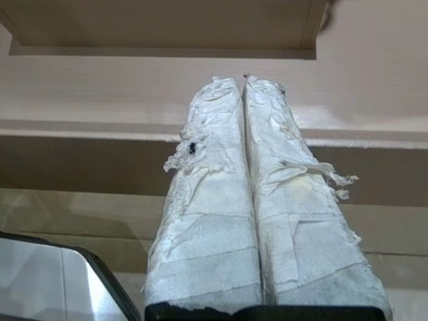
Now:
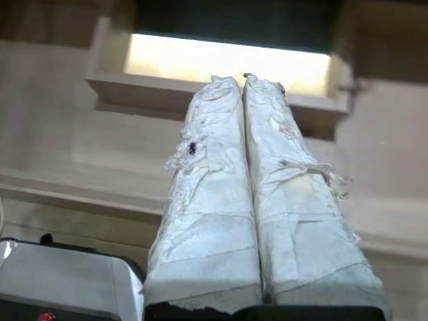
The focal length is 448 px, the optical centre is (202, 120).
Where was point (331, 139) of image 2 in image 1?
[313, 57]
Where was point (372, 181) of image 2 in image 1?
[367, 100]
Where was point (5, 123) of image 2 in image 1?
out of view
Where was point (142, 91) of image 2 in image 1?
[58, 9]
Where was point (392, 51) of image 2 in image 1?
out of view
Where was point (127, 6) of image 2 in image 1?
out of view
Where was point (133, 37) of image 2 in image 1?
out of view
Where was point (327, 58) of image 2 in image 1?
out of view
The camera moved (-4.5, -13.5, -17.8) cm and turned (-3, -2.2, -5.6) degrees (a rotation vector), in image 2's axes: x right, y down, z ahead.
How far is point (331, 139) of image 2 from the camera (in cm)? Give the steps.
Match in image 1: (313, 57)
Lens distortion: small
With the camera's turn undone = (313, 57) rotated by (3, 2.2, 5.6) degrees = (339, 44)
Parallax in y = 44 − 139 = -95 px
Pixels from centre = 44 − 120 = -76 px
Depth = (focal length × move down − pixels from centre × move ahead) / parallax = (448 × (-13.5) − (-76) × (-17.8)) / (-95) = (-6048 − 1352.8) / (-95) = -7400.8 / (-95) = 77.9 cm
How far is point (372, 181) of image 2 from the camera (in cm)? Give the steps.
Match in image 1: (367, 100)
Lens distortion: small
With the camera's turn undone = (367, 100) rotated by (3, 2.2, 5.6) degrees = (390, 93)
Parallax in y = 93 − 181 = -88 px
Pixels from centre = 93 − 120 = -27 px
Depth = (focal length × move down − pixels from centre × move ahead) / parallax = (448 × (-13.5) − (-27) × (-17.8)) / (-88) = (-6048 − 480.6) / (-88) = -6528.6 / (-88) = 74.2 cm
